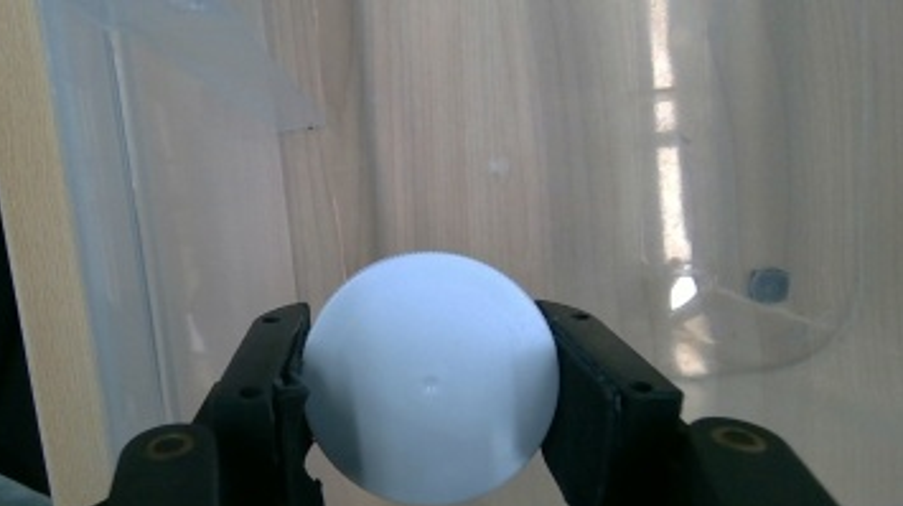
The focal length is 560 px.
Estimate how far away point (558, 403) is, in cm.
8.7
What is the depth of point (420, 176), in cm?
17.4
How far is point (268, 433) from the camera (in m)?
0.072
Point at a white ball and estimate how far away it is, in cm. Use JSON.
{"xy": [431, 372], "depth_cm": 8.4}
